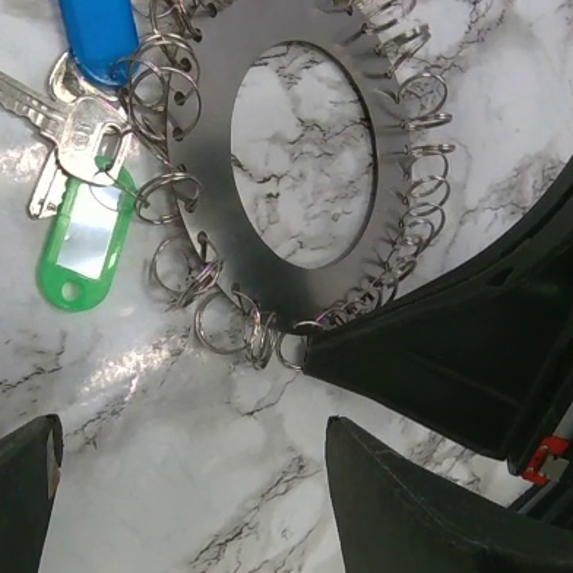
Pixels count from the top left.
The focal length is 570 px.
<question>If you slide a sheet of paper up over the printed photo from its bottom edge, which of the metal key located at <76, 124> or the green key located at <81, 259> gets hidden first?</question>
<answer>The green key</answer>
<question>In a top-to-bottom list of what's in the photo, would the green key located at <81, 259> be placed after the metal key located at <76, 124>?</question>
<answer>Yes</answer>
